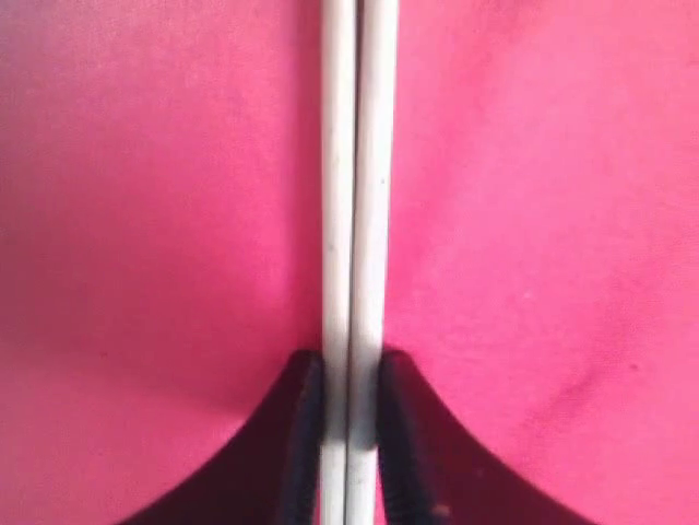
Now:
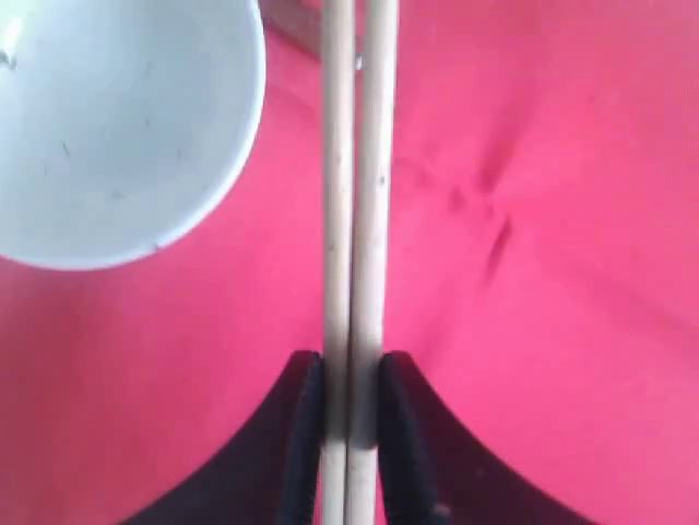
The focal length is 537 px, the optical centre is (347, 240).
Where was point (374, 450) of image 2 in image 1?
moved
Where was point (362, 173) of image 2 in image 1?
moved
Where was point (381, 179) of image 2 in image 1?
moved
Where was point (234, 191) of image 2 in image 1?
out of view
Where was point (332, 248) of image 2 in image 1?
moved
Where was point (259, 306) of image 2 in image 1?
[275, 177]
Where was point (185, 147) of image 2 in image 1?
out of view
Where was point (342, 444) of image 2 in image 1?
moved
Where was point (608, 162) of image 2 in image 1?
out of view
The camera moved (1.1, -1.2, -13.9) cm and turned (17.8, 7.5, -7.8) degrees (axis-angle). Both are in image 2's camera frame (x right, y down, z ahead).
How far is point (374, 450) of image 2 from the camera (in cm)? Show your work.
Match in image 1: it moved, so can't triangulate
Estimated depth ≈ 11.2 cm
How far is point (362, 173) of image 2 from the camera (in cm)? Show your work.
Match in image 1: it moved, so can't triangulate
Estimated depth ≈ 9.6 cm
